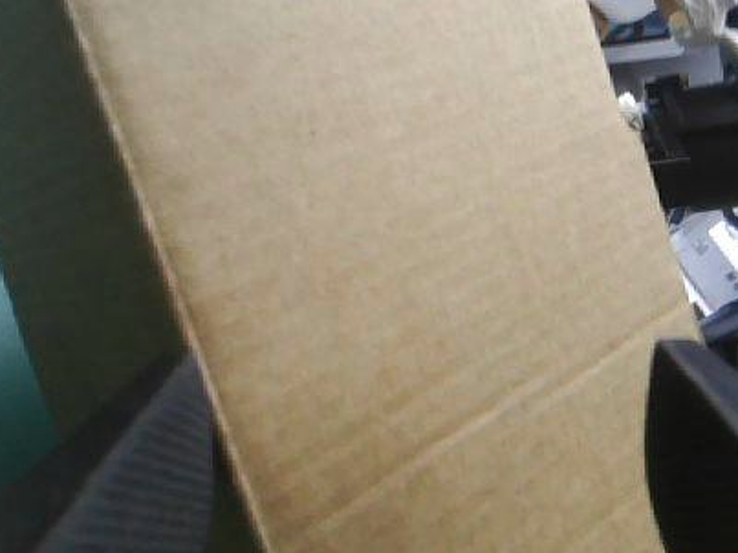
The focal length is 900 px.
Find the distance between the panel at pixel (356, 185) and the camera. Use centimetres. 13.6 centimetres.
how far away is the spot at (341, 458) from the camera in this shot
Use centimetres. 13.2 centimetres.
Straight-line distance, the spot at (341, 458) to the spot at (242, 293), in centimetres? 2.8 centimetres.
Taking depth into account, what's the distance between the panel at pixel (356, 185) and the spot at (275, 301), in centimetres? 2.2 centimetres.
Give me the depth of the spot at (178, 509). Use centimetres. 11.0 centimetres.
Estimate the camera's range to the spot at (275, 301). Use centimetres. 12.7 centimetres.
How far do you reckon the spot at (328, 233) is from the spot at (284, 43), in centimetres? 2.9 centimetres.
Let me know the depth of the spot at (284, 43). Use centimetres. 13.0 centimetres.
